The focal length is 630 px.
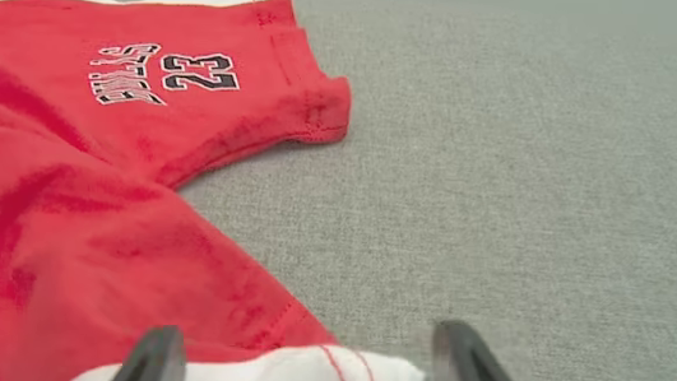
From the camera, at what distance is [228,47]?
312 mm

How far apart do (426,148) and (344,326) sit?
105mm

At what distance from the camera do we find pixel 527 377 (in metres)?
0.179

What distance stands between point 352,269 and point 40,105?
121 millimetres

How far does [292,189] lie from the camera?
9.15 inches

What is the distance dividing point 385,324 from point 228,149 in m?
0.094

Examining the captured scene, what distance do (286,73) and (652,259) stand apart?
0.548ft

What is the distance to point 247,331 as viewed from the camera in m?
0.158

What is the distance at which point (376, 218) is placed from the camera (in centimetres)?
22.5

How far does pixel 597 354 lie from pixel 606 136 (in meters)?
0.134

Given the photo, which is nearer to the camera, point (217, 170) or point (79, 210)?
point (79, 210)

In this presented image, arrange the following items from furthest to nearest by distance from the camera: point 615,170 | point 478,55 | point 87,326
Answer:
point 478,55
point 615,170
point 87,326

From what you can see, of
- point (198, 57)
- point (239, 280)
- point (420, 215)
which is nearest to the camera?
point (239, 280)

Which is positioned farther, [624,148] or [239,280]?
[624,148]

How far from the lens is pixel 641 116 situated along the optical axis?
31.8 centimetres

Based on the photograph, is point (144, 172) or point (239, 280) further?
point (144, 172)

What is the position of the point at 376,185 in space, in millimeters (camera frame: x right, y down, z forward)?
(14, -1, 240)

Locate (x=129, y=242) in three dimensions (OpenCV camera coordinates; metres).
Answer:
(-0.052, 0.013, 0.153)

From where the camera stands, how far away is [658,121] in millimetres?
316

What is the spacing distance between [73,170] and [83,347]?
2.34 inches

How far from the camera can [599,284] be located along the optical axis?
0.215m

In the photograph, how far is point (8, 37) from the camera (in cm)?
29.4

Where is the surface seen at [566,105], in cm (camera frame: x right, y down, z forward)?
(10.7, -3.9, 31.5)
